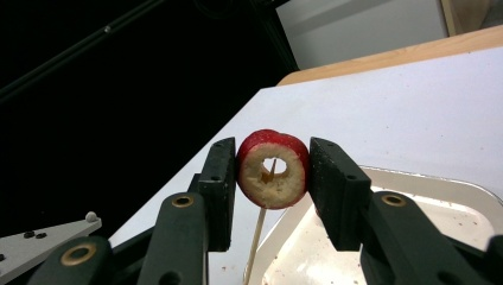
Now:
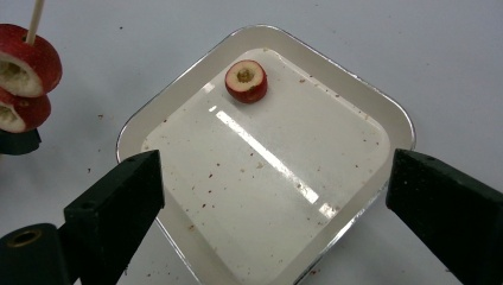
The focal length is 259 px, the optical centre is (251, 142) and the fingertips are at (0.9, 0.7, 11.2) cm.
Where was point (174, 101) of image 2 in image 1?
[280, 239]
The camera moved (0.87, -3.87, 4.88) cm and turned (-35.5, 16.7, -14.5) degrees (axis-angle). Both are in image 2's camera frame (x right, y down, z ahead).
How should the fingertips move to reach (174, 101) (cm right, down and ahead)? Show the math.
In image 1: (280, 239)
Lens distortion: small
Without the rotation = (280, 239) rotated by (35.5, -16.7, 14.5) degrees = (198, 68)
Shift in y = 68 - 101 = -33 px
Pixels from centre = 68 - 142 = -74 px
Depth = (focal length * move down - pixels from centre * move ahead) / shift = (259 * (-3.87) - (-74) * 4.88) / (-33) = (-1002.33 - (-361.12)) / (-33) = -641.21 / (-33) = 19.4 cm
Right of the camera = (x - centre x) * depth / focal length = (174 - 251) * 19.4 / 259 = -5.8 cm
Down from the camera = (y - centre y) * depth / focal length = (101 - 142) * 19.4 / 259 = -3.1 cm
From the fingertips = (right, down, depth) - fingertips = (-5.8, -3.1, 19.4) - (0.9, 0.7, 11.2) = (-6.7, -3.8, 8.2) cm
Between the fingers? no
